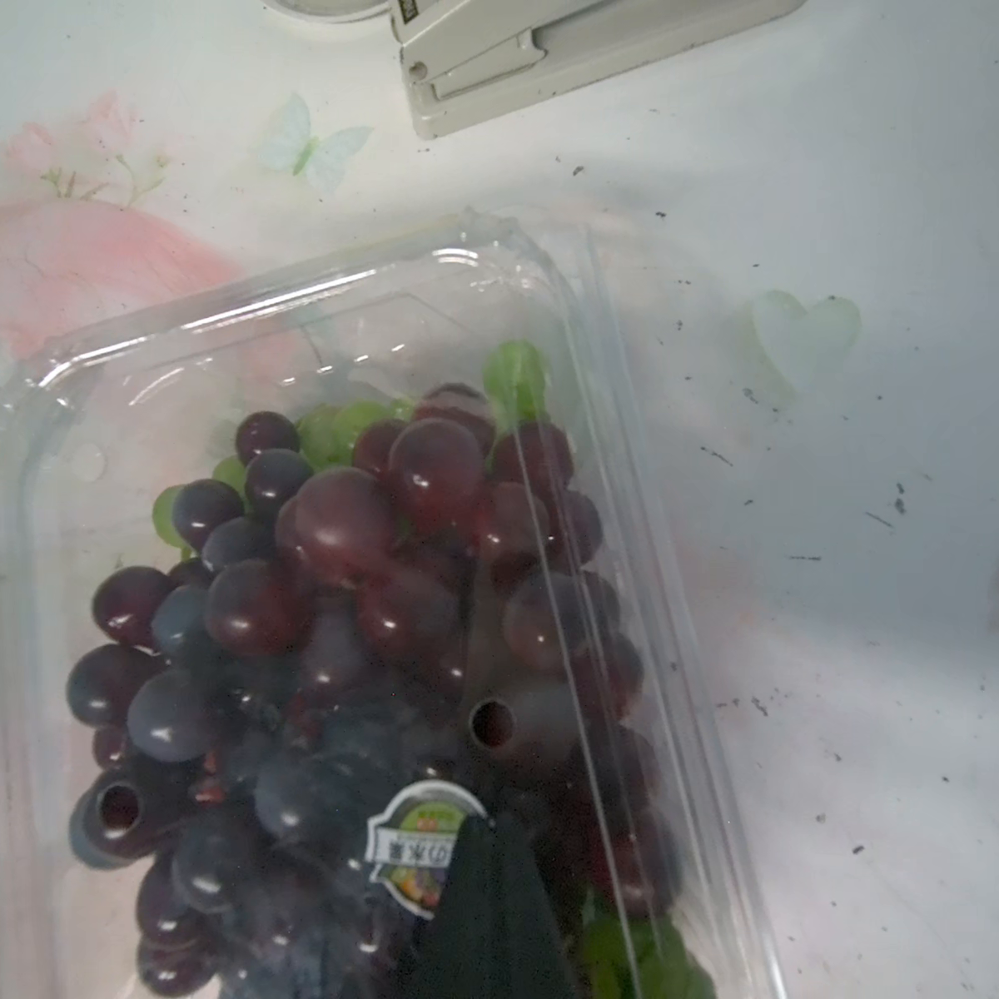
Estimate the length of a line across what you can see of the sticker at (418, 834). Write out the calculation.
Real size ≈ 2.1 cm
Opposite edges: (388, 891), (446, 782)
Apparent size = √((446 - 388)² + (891 - 782)²) = 123 px
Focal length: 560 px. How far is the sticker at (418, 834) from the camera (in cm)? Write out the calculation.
Distance from the camera = focal length × real size / apparent size = 560 × 2.1 / 123 = 9.6 cm
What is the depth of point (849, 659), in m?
0.172
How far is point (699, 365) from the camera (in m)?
0.192
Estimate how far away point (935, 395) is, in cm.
18.0
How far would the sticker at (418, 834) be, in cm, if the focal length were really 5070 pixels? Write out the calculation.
Distance from the camera = focal length × real size / apparent size = 5070 × 2.1 / 123 = 86.6 cm
